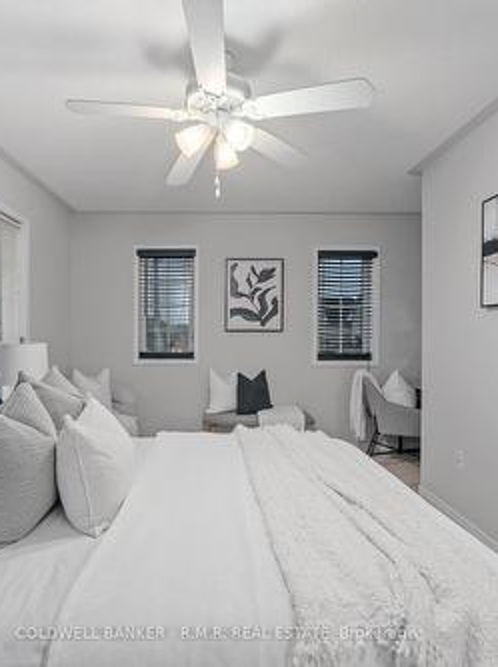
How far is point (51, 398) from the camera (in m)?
1.720
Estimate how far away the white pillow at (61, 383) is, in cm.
219.0
